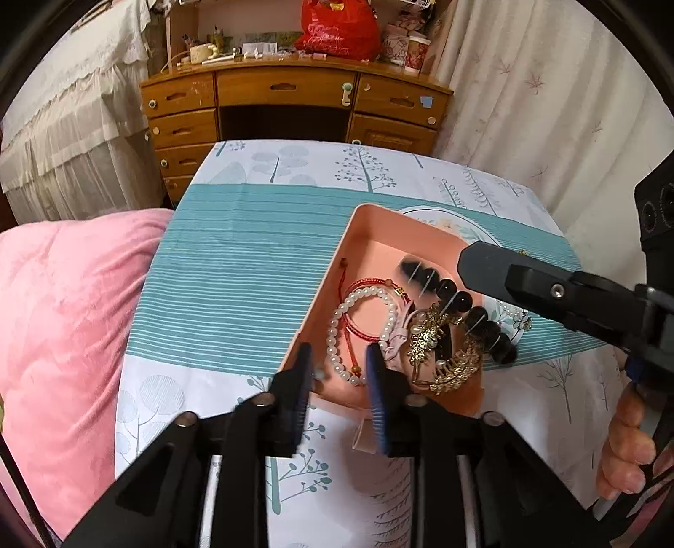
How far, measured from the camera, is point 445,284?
0.540 ft

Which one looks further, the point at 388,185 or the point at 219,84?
the point at 219,84

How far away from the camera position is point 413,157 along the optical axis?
0.393 m

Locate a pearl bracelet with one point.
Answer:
(332,331)

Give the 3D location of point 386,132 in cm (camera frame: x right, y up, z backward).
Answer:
(18.8, 57.0, -83.1)

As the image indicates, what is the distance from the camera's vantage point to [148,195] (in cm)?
93.7

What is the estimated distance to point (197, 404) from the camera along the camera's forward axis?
0.160 meters

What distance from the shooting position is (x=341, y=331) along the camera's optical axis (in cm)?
20.6

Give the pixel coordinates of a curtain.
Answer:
[548, 106]

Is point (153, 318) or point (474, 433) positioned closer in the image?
point (474, 433)

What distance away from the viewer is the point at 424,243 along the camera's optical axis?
246mm

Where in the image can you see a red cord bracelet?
(362, 284)

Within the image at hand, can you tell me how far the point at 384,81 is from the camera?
2.164 ft

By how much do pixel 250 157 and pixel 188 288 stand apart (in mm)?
226

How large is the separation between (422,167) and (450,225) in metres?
0.137

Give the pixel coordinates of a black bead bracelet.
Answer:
(459, 302)

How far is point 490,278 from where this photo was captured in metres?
0.082

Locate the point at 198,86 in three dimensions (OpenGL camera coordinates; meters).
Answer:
(-0.486, 0.709, -0.616)

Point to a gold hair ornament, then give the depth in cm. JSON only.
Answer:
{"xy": [430, 337], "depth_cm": 18.0}

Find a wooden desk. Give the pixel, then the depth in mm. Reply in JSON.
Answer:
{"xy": [287, 89], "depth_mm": 685}

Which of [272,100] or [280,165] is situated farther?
[272,100]

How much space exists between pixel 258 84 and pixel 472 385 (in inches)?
38.39

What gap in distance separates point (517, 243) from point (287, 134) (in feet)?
2.809
